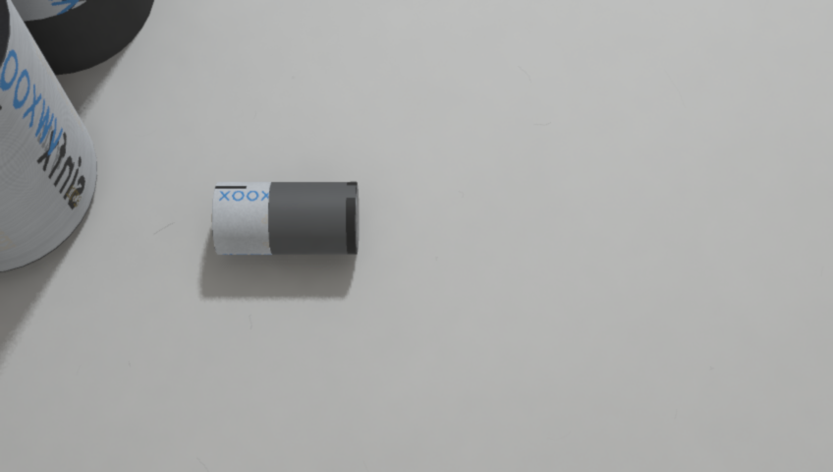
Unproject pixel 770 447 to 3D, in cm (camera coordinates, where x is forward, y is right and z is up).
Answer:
(39.8, 12.2, -7.3)

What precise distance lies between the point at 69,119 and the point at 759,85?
25.7 centimetres

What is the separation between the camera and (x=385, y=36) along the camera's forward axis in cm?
45.3

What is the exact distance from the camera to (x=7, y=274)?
0.417m

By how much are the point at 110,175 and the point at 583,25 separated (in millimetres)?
191

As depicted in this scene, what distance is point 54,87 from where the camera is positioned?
37.7 centimetres

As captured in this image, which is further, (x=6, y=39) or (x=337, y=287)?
(x=337, y=287)

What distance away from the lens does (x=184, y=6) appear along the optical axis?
0.456 m

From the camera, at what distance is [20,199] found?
0.374 metres

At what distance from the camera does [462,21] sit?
1.494ft

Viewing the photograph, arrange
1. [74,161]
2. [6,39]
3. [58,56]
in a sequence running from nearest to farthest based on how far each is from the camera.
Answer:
[6,39], [74,161], [58,56]

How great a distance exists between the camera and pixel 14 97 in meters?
0.340

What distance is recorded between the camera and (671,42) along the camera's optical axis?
45.3 centimetres

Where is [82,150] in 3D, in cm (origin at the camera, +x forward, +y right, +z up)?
(40.6, -11.8, 3.0)

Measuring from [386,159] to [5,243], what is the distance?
0.139 meters

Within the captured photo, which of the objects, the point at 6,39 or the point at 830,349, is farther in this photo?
the point at 830,349

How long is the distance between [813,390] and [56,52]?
301 millimetres
